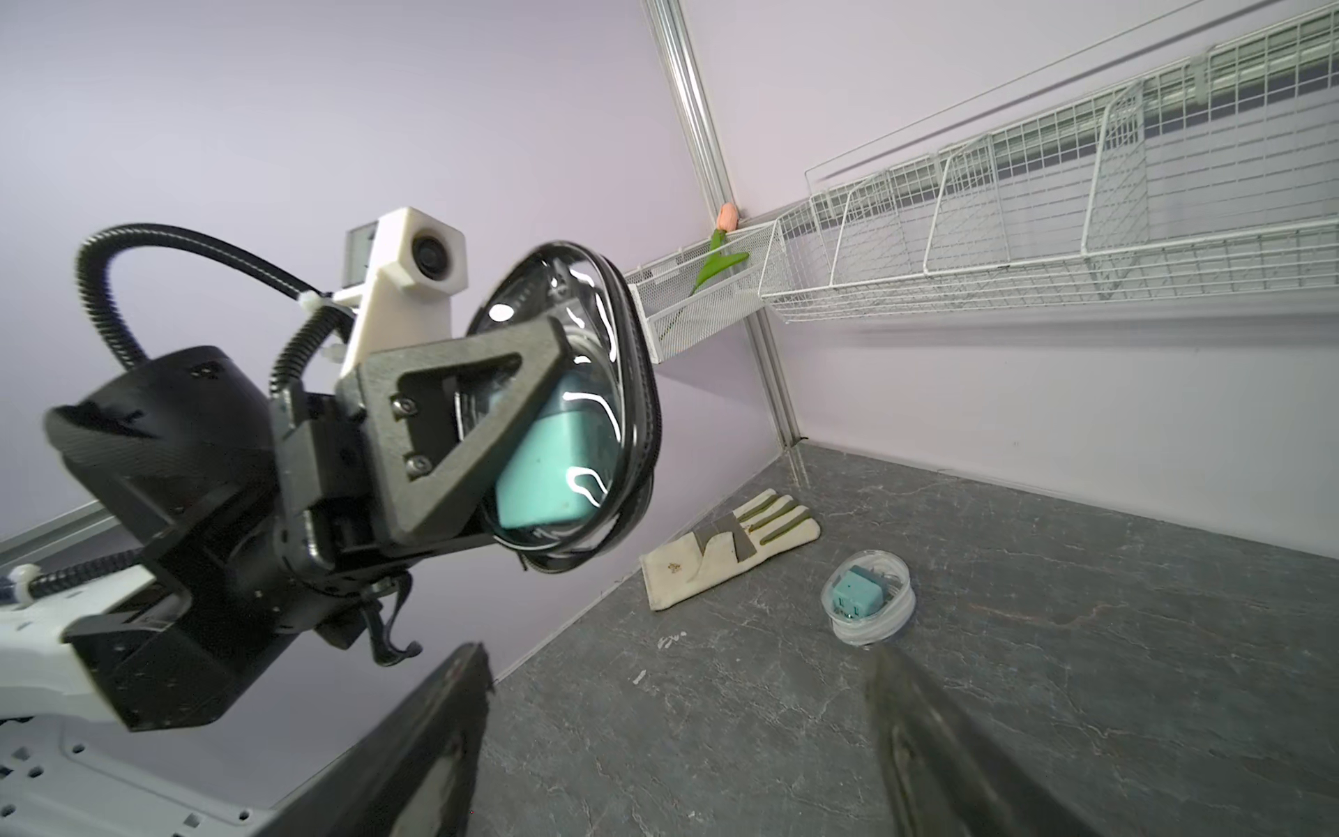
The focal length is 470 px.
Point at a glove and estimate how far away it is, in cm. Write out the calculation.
Location: (725, 557)
Opposite edges: (644, 583), (807, 507)
Apparent size = √((807 - 644)² + (583 - 507)²) = 180 px
True size ≈ 26.0 cm
Depth = focal length × true size / apparent size = 470 × 26.0 / 180 = 67.9 cm
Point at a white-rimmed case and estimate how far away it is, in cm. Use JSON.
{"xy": [867, 596], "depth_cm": 49.3}
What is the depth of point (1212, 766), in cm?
31.4
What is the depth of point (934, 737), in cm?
7.8
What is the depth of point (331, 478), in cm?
14.7
